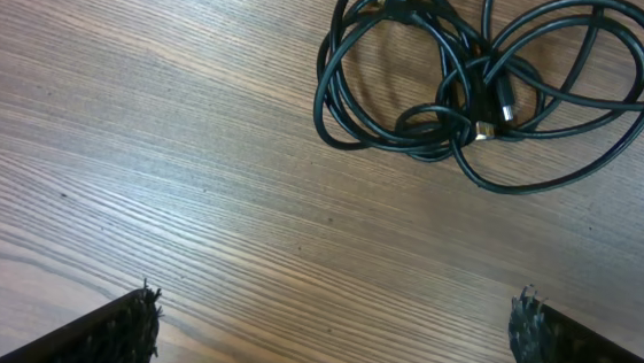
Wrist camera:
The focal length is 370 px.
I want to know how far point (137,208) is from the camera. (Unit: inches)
13.1

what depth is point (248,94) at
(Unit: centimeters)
28.2

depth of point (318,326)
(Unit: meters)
0.350

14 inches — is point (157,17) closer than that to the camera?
Yes.

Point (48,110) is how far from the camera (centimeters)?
31.1

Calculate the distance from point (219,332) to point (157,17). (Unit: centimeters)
28.4

